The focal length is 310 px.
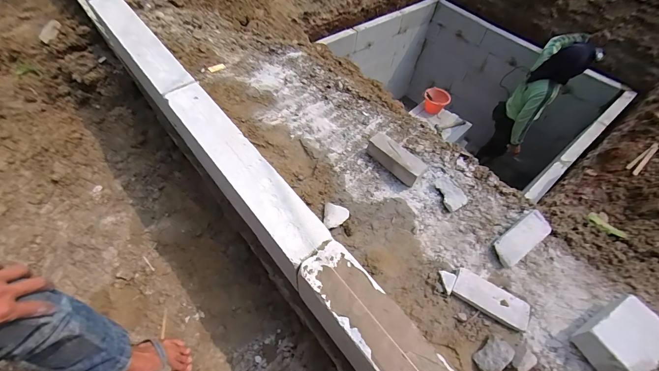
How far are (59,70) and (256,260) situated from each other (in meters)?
1.145

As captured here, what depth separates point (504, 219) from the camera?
88.6cm

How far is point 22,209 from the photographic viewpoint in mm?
997

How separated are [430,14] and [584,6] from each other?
921 mm

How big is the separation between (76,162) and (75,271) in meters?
0.398

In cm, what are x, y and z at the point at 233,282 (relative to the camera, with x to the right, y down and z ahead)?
(-27.8, 28.2, 89.4)

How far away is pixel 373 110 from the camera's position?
111.3 cm

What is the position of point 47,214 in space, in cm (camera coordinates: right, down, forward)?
(-91.3, 9.3, 99.8)

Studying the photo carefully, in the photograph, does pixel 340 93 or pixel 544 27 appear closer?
pixel 340 93

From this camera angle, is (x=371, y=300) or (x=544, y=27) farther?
(x=544, y=27)

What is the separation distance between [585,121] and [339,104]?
179.8 centimetres

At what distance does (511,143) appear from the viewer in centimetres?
216.2

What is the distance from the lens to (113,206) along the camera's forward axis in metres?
1.002

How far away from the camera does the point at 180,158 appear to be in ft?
3.491

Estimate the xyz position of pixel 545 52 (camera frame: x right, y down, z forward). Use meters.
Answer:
(1.287, -0.794, 1.837)

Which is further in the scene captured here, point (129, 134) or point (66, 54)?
point (66, 54)

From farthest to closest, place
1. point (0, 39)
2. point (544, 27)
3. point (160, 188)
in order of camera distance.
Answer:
point (544, 27)
point (0, 39)
point (160, 188)

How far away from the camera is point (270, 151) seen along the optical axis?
3.226ft

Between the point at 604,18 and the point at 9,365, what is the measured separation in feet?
9.430

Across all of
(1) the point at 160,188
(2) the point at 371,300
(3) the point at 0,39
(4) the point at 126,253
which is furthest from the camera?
(3) the point at 0,39

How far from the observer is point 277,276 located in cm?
76.8

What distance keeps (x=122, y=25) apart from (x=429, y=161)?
0.977m

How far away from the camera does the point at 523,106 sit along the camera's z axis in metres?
1.990
